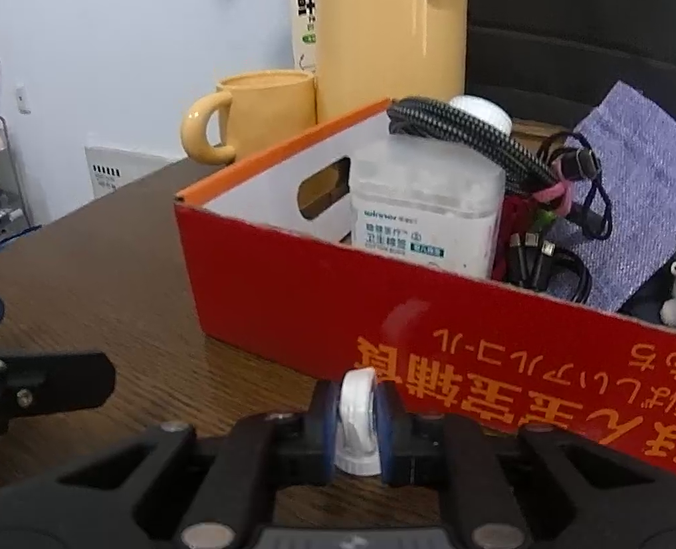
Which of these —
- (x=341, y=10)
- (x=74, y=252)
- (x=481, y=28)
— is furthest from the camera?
(x=481, y=28)

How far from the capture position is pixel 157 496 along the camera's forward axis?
0.068 meters

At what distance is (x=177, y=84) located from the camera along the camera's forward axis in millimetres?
881

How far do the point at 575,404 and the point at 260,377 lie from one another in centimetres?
13.0

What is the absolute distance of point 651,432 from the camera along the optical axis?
0.447ft

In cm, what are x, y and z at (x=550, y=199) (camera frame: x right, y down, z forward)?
(9.0, -3.2, 19.6)

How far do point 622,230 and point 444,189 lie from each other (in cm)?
9.5

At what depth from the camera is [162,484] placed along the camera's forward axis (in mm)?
70

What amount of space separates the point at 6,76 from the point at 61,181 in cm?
45.4

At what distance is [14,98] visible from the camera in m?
1.274

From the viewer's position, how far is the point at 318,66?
0.429 m

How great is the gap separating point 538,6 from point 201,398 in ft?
1.542

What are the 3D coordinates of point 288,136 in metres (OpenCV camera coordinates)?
(-0.046, -0.127, 0.442)

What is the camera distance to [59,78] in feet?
3.580

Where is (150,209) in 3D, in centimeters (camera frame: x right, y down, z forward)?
(-15.1, -5.2, 37.6)

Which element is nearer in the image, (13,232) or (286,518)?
(286,518)

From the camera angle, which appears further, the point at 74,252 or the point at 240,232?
the point at 74,252

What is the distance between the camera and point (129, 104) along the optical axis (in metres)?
0.980

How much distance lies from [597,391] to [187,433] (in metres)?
0.124

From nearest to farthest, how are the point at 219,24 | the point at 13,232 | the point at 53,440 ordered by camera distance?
1. the point at 53,440
2. the point at 219,24
3. the point at 13,232

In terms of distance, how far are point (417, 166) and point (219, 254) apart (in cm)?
9.1

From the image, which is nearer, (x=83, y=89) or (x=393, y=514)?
(x=393, y=514)

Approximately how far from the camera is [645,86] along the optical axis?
0.388 metres
